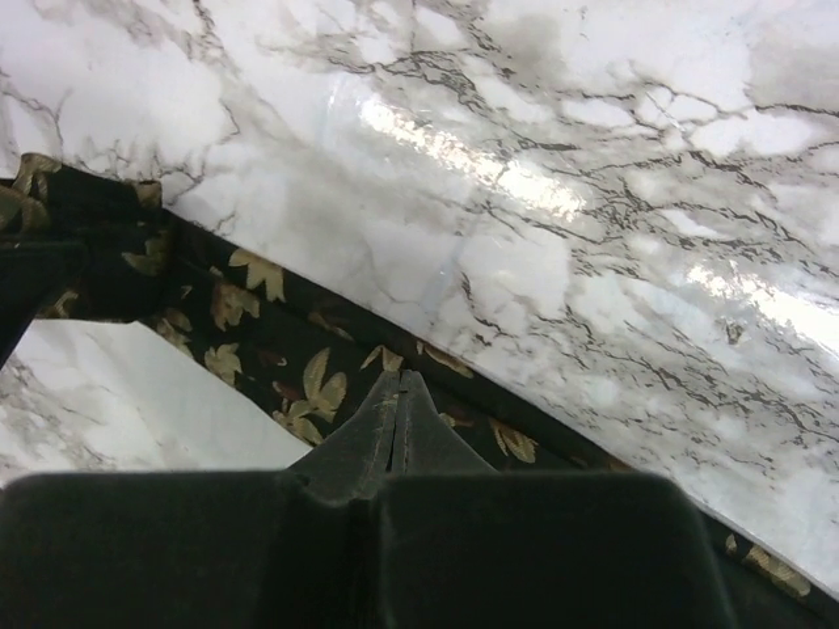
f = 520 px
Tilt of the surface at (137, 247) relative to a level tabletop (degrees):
87°
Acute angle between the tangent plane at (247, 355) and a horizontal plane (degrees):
4°
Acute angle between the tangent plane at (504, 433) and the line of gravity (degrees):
69°
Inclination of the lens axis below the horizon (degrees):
70°
